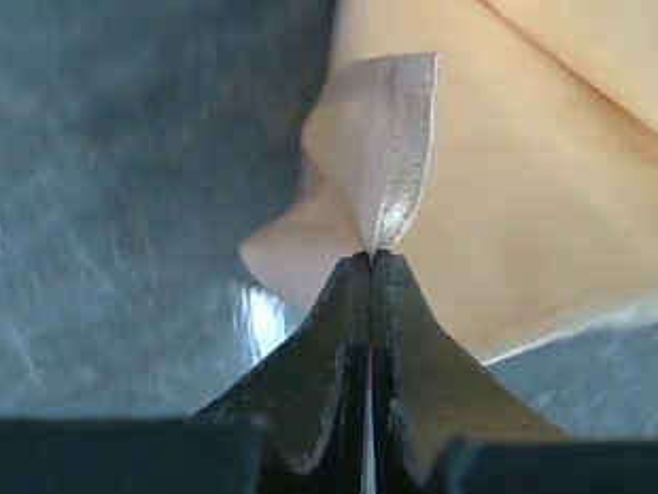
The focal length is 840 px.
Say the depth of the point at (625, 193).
318 millimetres
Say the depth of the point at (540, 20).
312 millimetres
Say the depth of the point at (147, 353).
314 millimetres
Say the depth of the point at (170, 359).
317 millimetres
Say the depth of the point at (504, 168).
322 millimetres
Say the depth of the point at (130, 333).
312 millimetres
